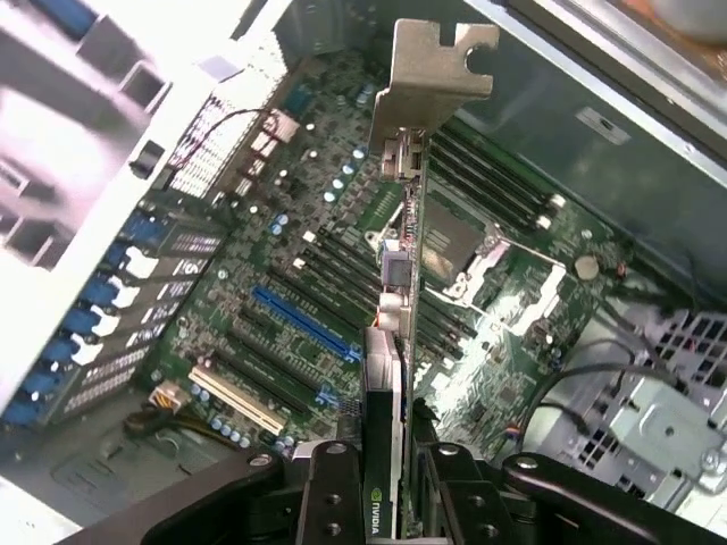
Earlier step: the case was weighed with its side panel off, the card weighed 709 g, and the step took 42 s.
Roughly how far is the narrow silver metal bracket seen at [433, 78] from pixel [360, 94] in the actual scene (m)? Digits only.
0.272
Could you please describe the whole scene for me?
A black gripper is holding a graphics card edge-on above an open computer case. Below it is a green motherboard with several expansion slots, including a blue one and a cream one, along with black memory slots. Cables and metal panels can be seen around the edges of the case.
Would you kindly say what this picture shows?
It shows a gripper holding a graphics card over the motherboard inside an open computer case.
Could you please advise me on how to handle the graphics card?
Hold it gently by its edges and avoid touching the exposed circuitry or contacts.
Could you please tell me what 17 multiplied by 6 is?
It is 102.
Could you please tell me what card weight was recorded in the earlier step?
709 g
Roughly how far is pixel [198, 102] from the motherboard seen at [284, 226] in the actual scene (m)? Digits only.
0.157
